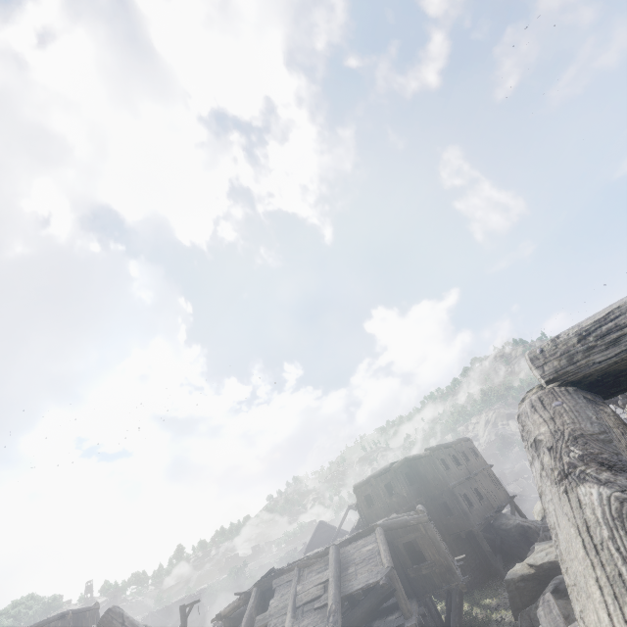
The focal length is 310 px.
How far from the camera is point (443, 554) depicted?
568 inches

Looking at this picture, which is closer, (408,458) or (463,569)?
(463,569)

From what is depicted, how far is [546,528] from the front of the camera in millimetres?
19094

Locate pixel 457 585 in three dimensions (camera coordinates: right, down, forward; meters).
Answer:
(6.32, 11.98, 13.81)

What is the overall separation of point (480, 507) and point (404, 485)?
624 cm

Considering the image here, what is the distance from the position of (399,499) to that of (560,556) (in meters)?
26.8

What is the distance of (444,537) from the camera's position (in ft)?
74.9

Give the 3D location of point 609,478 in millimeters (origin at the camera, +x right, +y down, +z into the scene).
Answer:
(1144, 637, 1210)

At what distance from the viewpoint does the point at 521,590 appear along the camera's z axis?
14586mm

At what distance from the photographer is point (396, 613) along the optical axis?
13.4m

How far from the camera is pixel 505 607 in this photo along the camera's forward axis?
16906 mm

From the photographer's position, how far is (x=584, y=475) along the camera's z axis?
127 centimetres

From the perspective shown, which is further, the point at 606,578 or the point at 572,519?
the point at 572,519

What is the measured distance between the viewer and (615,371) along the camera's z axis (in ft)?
5.57

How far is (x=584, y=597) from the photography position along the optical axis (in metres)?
1.00

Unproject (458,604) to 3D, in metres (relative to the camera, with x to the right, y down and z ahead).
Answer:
(6.23, 12.57, 13.52)

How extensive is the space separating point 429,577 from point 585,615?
58.7 feet

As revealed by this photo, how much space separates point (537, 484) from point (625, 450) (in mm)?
380

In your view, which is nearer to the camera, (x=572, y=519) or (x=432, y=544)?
(x=572, y=519)

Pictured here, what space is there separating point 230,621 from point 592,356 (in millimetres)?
21789

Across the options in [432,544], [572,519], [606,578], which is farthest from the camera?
[432,544]

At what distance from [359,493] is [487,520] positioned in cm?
962

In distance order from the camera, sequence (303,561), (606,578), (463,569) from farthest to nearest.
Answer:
(463,569)
(303,561)
(606,578)
